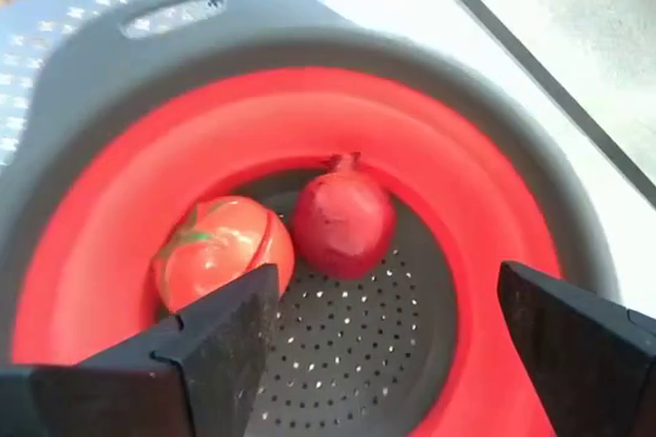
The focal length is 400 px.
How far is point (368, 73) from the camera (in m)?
0.157
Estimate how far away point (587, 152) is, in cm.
129.6
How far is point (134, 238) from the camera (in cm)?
14.9
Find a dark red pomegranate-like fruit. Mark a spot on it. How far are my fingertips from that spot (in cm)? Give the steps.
Where the fingertips would meet: pixel (399, 284), depth ~ 10.9 cm
Dark red pomegranate-like fruit: pixel (345, 219), depth ~ 16.1 cm
Forward = object depth - fingertip depth = 16.1 - 10.9 = 5.2 cm
Right of the fingertips ~ -1.7 cm
Down from the fingertips ~ -1.8 cm
Straight-line distance = sqrt(forward**2 + right**2 + down**2) = sqrt(5.2**2 + (-1.7)**2 + (-1.8)**2) = 5.8 cm
